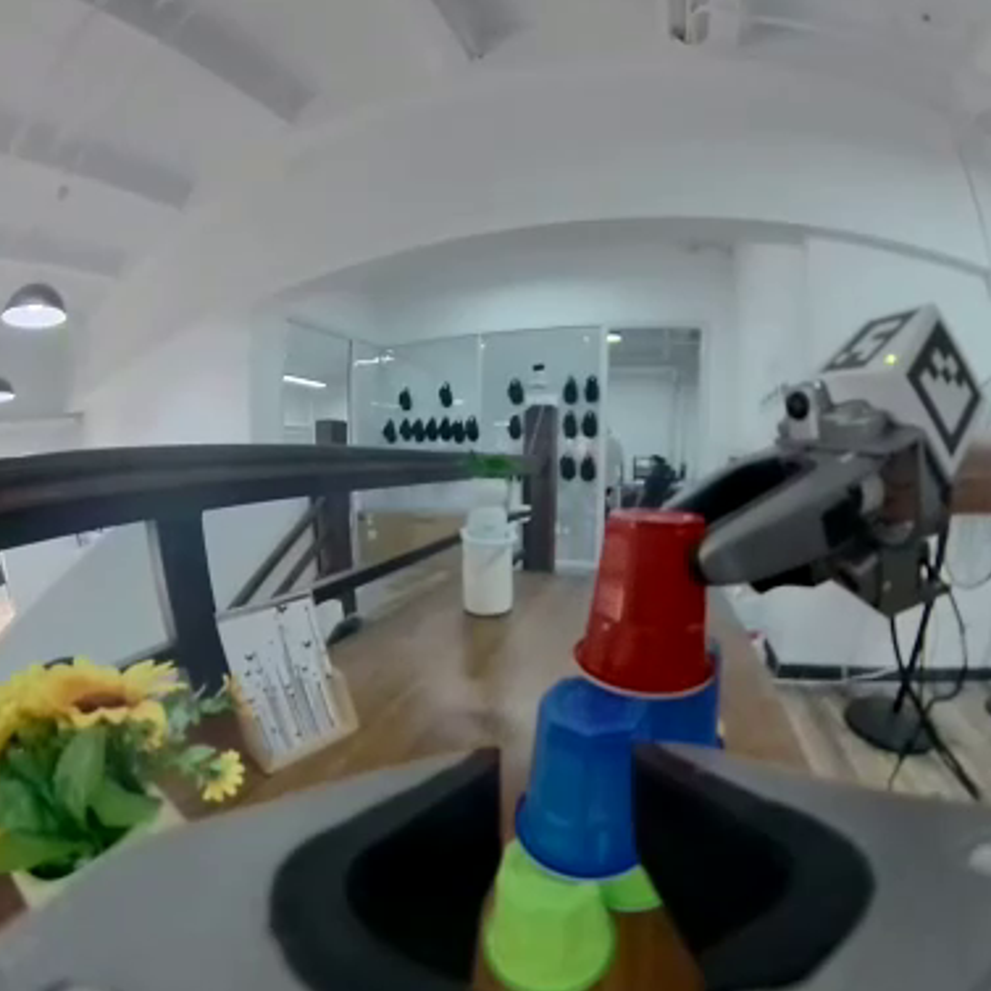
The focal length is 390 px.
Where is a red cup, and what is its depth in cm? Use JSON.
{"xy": [645, 645], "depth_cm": 16.7}
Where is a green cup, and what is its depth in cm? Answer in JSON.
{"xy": [563, 921], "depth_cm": 13.7}
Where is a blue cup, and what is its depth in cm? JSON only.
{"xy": [574, 824], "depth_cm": 15.2}
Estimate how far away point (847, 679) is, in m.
1.69
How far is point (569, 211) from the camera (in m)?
1.52
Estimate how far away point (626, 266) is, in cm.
300.3
